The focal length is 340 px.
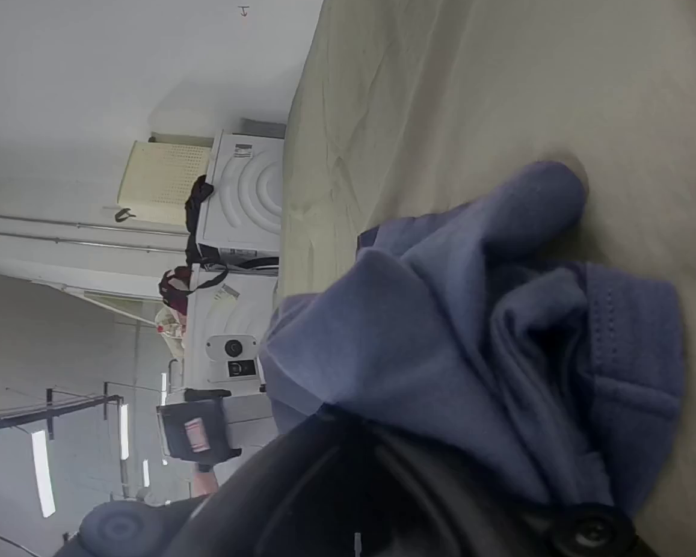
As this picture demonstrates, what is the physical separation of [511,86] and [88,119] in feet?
6.765

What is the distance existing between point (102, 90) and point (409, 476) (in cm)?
184.6

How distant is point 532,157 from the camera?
8.1cm

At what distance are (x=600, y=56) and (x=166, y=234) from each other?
238.7cm

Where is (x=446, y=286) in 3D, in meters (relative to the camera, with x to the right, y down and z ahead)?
(0.021, 0.002, 0.071)

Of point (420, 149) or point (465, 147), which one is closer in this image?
point (465, 147)

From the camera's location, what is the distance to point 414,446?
7.1 cm

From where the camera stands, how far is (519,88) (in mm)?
82

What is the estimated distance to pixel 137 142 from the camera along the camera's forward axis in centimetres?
147.6

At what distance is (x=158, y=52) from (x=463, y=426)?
5.070 ft

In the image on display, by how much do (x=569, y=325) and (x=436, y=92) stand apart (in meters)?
0.116

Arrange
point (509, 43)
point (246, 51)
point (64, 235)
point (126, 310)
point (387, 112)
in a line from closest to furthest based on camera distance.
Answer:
point (509, 43), point (387, 112), point (246, 51), point (64, 235), point (126, 310)

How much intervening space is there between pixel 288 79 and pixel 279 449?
1.470 m

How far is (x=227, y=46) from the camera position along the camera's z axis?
1.047m

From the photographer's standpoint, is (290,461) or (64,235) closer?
(290,461)

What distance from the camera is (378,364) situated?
0.074 metres

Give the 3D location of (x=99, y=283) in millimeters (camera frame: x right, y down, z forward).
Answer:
(-1783, 77, 2051)

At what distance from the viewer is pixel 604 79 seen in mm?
54

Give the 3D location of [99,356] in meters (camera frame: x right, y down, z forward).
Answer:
(-2.707, 0.922, 3.071)

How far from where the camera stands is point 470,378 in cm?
6.4

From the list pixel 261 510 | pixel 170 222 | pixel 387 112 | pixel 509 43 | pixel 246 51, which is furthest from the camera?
pixel 170 222

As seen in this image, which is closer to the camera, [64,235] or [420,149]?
[420,149]

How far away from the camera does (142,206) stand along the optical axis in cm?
143.3
